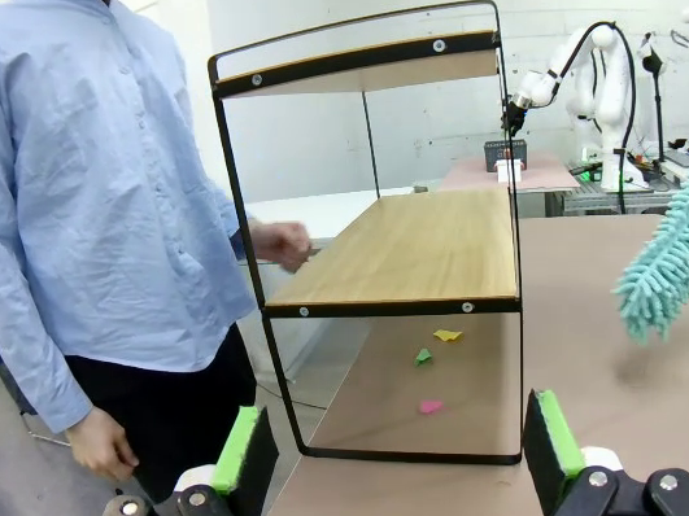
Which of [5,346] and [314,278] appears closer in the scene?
[314,278]

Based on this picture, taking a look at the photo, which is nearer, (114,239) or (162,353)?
(114,239)

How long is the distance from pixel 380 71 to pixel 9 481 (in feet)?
7.835

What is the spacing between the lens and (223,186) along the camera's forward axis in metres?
2.020

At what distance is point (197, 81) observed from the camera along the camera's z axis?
190.3cm

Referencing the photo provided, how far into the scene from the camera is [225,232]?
2.397ft

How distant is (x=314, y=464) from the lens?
40.9 cm

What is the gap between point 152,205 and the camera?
58.9 cm

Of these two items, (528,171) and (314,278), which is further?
(528,171)

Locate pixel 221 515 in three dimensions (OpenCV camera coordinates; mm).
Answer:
(-28, 57, 91)

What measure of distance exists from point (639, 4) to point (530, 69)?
104.3cm

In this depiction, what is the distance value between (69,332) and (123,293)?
94 millimetres

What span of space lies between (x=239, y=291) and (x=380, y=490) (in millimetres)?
467

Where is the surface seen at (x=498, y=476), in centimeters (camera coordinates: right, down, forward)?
(12.9, 18.4, 35.2)

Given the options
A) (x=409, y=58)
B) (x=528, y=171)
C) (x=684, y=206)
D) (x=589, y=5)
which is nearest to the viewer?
(x=409, y=58)

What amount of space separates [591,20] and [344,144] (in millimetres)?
2085

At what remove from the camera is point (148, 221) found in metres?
0.583

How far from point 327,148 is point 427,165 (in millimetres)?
954

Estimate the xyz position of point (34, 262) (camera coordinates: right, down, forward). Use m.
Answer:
(-0.397, 0.003, 0.512)

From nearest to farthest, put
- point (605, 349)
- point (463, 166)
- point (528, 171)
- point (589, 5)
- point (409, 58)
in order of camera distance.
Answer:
point (409, 58) → point (605, 349) → point (528, 171) → point (463, 166) → point (589, 5)

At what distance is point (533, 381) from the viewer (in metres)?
0.470

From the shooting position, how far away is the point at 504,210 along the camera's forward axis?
53.7 cm

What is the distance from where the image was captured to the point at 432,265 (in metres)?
0.401
